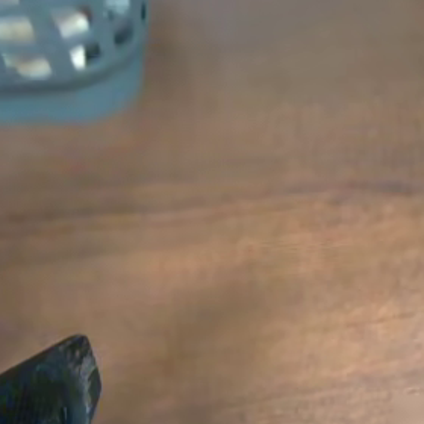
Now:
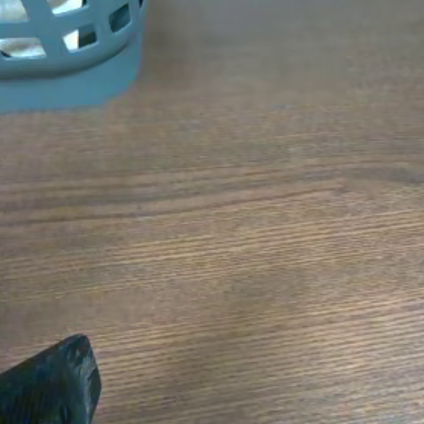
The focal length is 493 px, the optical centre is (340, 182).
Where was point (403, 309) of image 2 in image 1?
[395, 317]
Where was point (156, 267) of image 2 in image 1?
[160, 276]
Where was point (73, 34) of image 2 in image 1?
[79, 51]
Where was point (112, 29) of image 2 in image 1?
[116, 46]
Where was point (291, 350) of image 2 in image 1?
[289, 356]
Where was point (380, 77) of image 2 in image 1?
[375, 89]
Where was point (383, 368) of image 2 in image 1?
[376, 373]
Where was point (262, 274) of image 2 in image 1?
[261, 283]
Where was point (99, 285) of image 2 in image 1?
[106, 294]
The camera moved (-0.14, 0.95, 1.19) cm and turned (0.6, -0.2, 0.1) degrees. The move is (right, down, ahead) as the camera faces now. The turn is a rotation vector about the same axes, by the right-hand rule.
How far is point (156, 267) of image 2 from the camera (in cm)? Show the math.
Match in image 1: (160, 276)
Lens distortion: small
Corrected for the turn = (160, 276) rotated by (-0.6, 0.2, -0.1) degrees = (162, 282)
Shift in y = 282 - 267 = 15 px
Pixels from centre = 282 - 182 = 100 px
Depth = (focal length * move down - pixels from centre * move ahead) / shift = (493 * 0.95 - 100 * 1.19) / 15 = (468.35 - 119) / 15 = 349.35 / 15 = 23.3 cm
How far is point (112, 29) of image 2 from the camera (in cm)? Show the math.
Match in image 1: (116, 46)
Lens distortion: small
Corrected for the turn = (116, 46) rotated by (-0.6, 0.2, -0.1) degrees = (118, 52)
Shift in y = 52 - 29 = 23 px
Pixels from centre = 52 - 182 = -130 px
Depth = (focal length * move down - pixels from centre * move ahead) / shift = (493 * 0.95 - (-130) * 1.19) / 23 = (468.35 - (-154.7)) / 23 = 623.05 / 23 = 27.1 cm
